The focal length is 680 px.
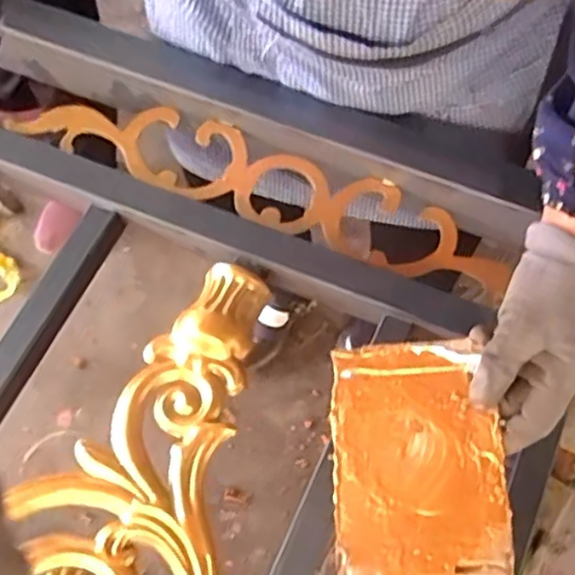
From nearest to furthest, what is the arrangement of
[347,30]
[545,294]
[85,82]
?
[545,294], [347,30], [85,82]

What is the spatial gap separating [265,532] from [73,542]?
0.747 meters

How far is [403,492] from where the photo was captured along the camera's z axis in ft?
1.378

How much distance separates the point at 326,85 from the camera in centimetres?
56.9

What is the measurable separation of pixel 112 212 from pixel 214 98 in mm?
132

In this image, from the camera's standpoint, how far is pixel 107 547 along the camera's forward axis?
0.464 metres

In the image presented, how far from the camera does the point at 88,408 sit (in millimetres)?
1314

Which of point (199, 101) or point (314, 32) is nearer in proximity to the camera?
point (314, 32)

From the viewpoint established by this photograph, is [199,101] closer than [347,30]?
No

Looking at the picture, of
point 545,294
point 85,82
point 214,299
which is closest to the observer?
point 545,294

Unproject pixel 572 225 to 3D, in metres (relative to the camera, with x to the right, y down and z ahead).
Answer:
(0.189, -0.041, 0.438)

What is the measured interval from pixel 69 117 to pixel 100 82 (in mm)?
49

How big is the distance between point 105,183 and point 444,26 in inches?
25.75

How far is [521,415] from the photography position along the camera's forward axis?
16.83 inches

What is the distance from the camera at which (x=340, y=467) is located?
0.434m

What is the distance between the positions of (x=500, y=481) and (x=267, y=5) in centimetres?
34.8

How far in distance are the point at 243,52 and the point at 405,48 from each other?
0.539 ft

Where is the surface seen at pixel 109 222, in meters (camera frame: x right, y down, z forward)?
(-0.142, -0.051, 0.578)

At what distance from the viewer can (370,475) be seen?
42.8 cm

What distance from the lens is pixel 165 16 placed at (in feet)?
2.042

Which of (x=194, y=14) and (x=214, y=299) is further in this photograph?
(x=194, y=14)

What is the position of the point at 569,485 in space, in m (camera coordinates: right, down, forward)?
(0.220, 0.155, 0.507)

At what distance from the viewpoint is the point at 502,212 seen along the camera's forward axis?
543 millimetres
